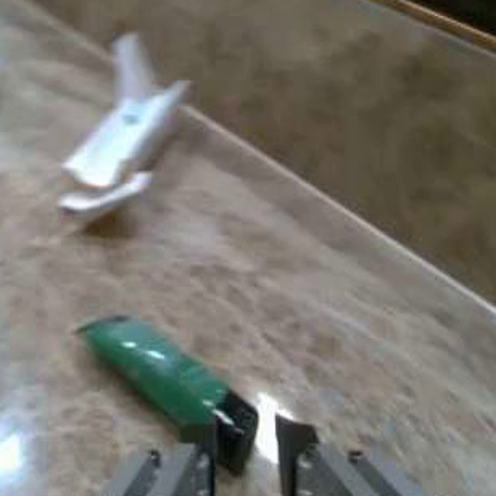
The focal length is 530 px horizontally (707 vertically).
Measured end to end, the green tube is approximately 9.4 centimeters.
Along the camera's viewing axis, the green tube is 25.1 centimeters out.
